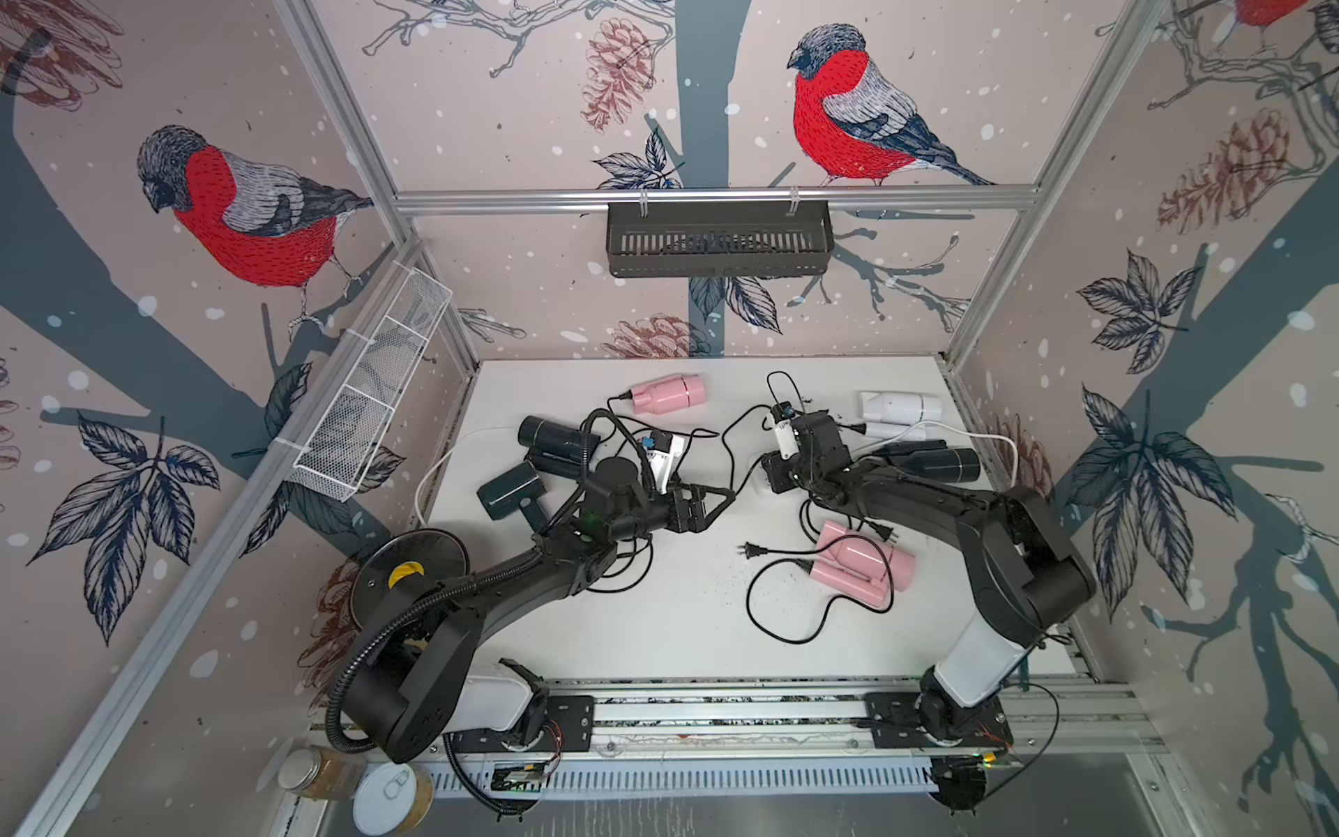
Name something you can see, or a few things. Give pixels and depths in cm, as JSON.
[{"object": "pink blow dryer", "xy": [663, 395], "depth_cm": 108.8}, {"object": "black cord of white dryer", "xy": [805, 399], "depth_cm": 115.8}, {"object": "yellow pot with lid", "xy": [400, 570], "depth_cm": 75.5}, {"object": "white wire mesh basket", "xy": [413, 307], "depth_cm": 105.1}, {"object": "pink folded blow dryer front", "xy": [862, 569], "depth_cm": 86.2}, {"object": "dark blow dryer", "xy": [936, 462], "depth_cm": 96.9}]
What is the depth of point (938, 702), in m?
0.65
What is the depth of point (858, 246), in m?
1.04
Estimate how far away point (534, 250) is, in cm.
104.6
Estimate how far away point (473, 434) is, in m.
1.08
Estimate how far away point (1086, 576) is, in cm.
48.7
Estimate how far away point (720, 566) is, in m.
0.91
